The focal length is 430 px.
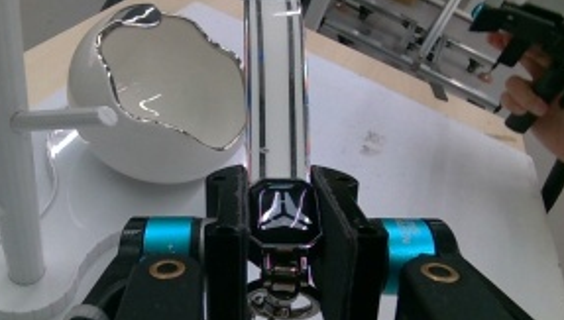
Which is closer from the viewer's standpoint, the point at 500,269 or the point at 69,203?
the point at 69,203

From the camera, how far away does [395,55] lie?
7.308 feet

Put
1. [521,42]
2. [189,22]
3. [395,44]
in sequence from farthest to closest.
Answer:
[395,44] → [521,42] → [189,22]

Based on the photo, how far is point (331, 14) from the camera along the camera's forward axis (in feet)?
7.899

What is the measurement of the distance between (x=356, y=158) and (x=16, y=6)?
365mm

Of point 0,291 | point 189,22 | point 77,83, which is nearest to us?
point 0,291

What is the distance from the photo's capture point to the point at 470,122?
25.31 inches

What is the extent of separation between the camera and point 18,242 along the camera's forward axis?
8.08 inches

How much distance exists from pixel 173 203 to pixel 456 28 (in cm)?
298.8

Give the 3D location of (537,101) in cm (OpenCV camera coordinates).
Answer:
(25.1, -5.7, 45.3)

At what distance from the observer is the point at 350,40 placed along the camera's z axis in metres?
2.312

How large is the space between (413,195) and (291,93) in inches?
14.73

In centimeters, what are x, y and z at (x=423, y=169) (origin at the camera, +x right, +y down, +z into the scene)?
(15.3, 1.2, 48.5)

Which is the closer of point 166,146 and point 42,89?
point 166,146

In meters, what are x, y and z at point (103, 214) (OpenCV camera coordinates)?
(-0.124, 0.038, 0.282)

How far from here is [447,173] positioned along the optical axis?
1.629 ft

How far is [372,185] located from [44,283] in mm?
307

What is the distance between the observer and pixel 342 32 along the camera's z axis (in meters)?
2.327

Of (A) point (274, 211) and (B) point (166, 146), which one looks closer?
(A) point (274, 211)

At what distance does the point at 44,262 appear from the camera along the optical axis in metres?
0.244

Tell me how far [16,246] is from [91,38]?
135 millimetres

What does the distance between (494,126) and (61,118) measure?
63.9cm

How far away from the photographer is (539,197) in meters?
0.528
